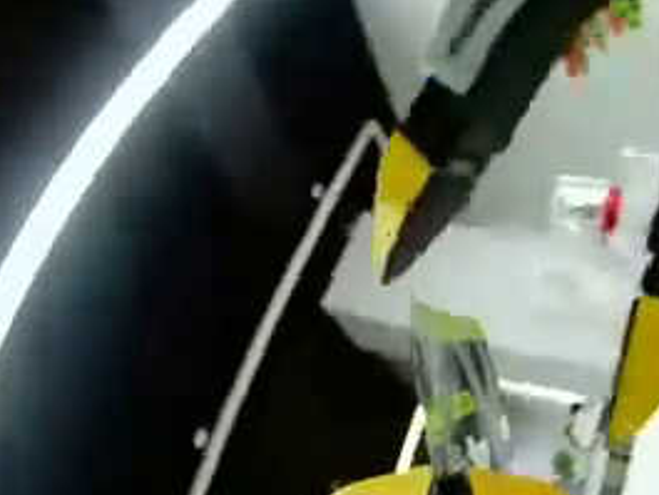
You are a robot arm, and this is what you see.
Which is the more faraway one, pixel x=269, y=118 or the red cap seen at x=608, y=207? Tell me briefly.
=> The more distant is pixel x=269, y=118.
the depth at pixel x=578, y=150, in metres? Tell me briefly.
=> 3.00 m, roughly.
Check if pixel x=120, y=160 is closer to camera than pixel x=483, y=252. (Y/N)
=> Y
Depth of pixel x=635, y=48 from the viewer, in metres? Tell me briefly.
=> The camera is 2.20 m from pixel x=635, y=48.
